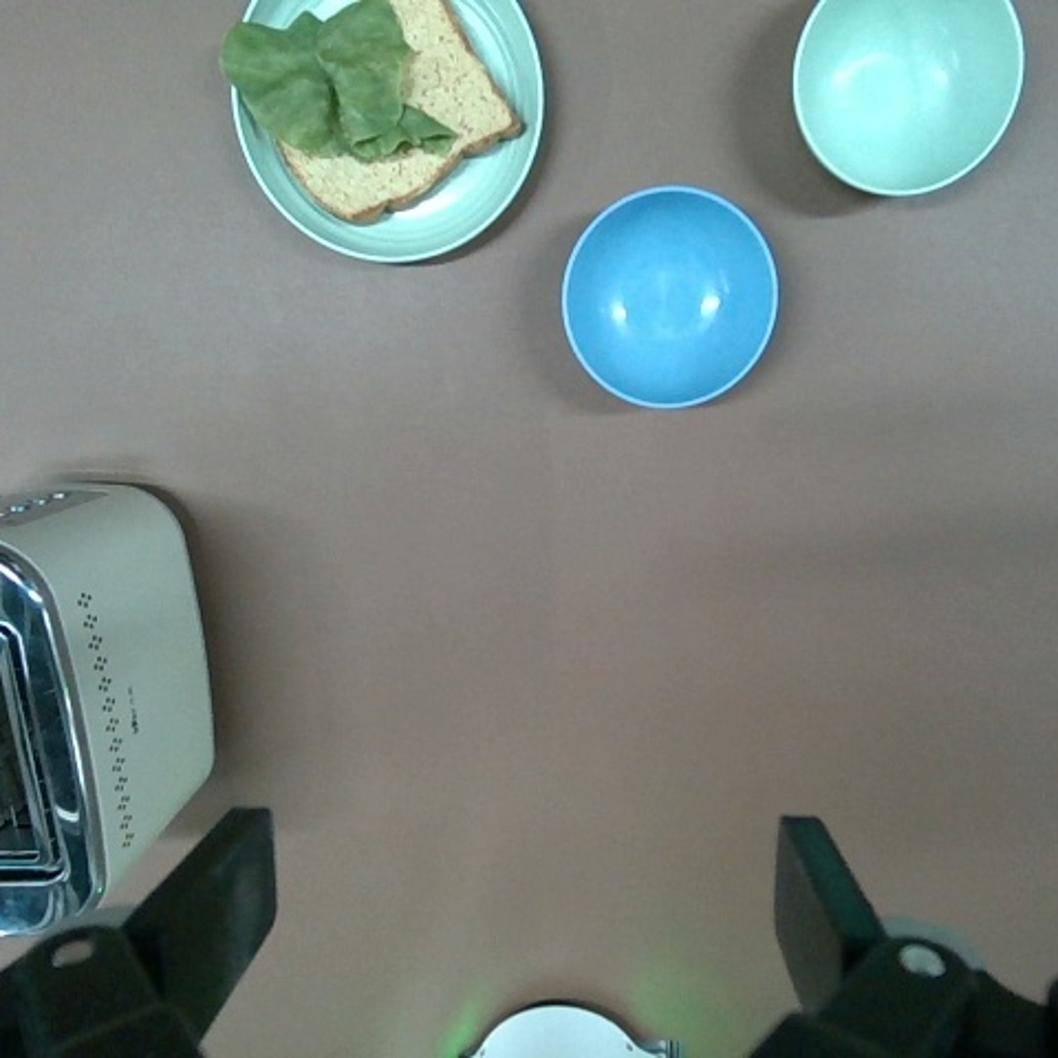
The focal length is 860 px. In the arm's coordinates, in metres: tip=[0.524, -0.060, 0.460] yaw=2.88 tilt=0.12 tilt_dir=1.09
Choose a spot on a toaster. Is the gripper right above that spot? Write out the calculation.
Toaster: at (40, 616)
Going straight down, the gripper lands at: (581, 495)
Gap right in the image ≈ -0.290 m
Gap up in the image ≈ -0.034 m
Image right, in the arm's axes = (cos(yaw), sin(yaw)) = (cos(2.88), sin(2.88)) = (-0.966, 0.259)
Image up, in the arm's axes = (-sin(yaw), cos(yaw)) = (-0.259, -0.966)
Move = gap right * image right + gap up * image up = -0.290 * (-0.966, 0.259) + (-0.034) * (-0.259, -0.966) = (0.289, -0.042) m
Goal = tip + move = (0.524, -0.060) + (0.289, -0.042) = (0.813, -0.102) m
Distance to move = sqrt(0.289^2 + (-0.042)^2) = 0.292 m
Lined up (within 0.02 m)? 0.292 >= 0.02, so no
